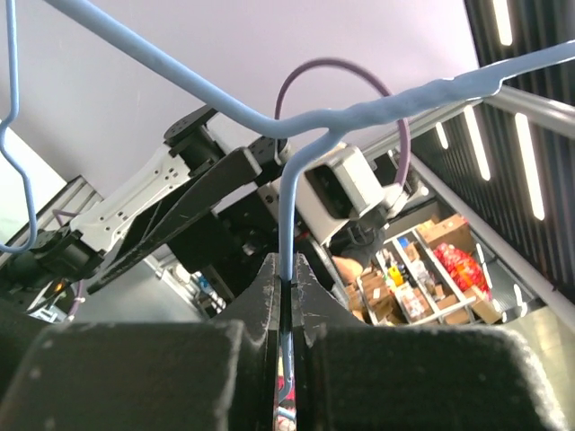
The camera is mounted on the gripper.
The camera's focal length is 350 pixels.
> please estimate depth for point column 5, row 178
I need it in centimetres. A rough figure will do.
about 65cm
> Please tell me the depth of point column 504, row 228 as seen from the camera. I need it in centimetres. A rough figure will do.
about 428cm
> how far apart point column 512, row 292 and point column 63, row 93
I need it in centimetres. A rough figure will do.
about 474cm
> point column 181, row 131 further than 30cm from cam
yes
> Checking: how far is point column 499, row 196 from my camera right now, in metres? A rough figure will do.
about 4.06m
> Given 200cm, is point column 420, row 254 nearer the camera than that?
no
